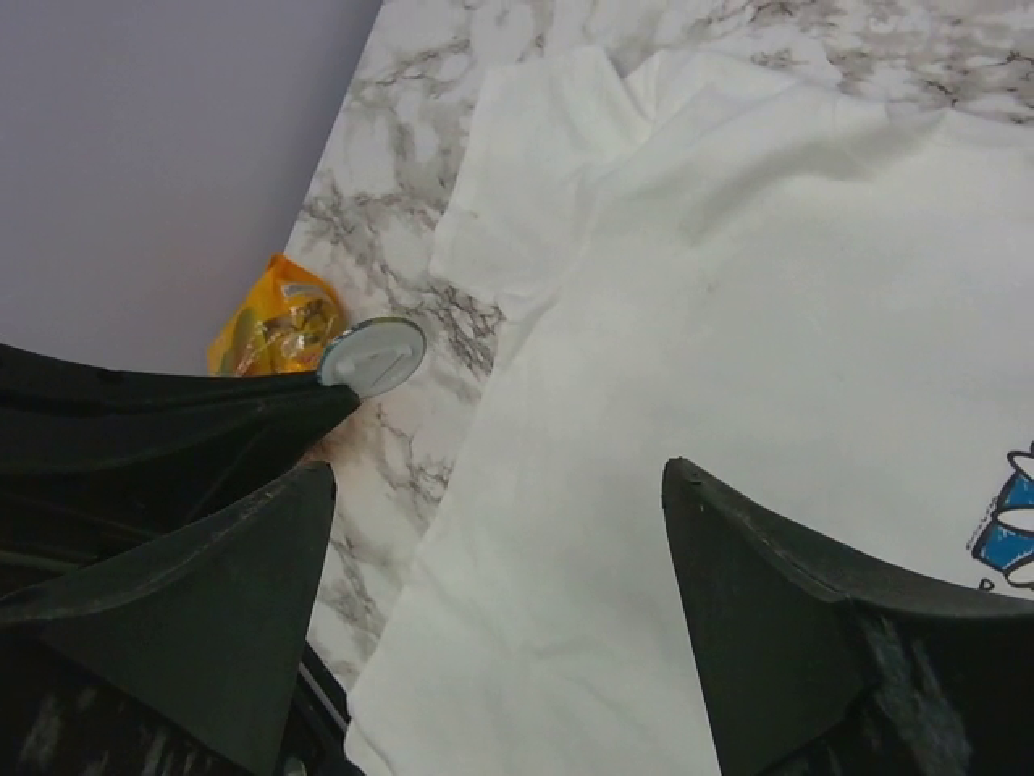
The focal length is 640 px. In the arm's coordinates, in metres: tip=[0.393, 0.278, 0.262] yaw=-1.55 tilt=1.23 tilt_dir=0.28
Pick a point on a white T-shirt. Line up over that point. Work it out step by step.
White T-shirt: at (763, 278)
Spot straight below the gripper: (781, 524)
Gap right in the picture ≈ 0.008 m (as if seen from straight overhead; perspective puts the point's pixel left of the landing spot)
Gap up in the picture ≈ 0.137 m
Picture right, in the arm's axes = (cos(yaw), sin(yaw)) = (cos(-1.55), sin(-1.55)) = (0.021, -1.000)
Picture up, in the arm's axes = (-sin(yaw), cos(yaw)) = (1.000, 0.021)
Move = gap right · picture right + gap up · picture up = 0.008 · (0.021, -1.000) + 0.137 · (1.000, 0.021) = (0.137, -0.005) m
New position = tip + move = (0.393, 0.278) + (0.137, -0.005) = (0.530, 0.273) m
Length of the move = √(0.137² + (-0.005)²) = 0.137 m
Lined up before the move (within 0.02 m)? 0.137 ≥ 0.02, so no
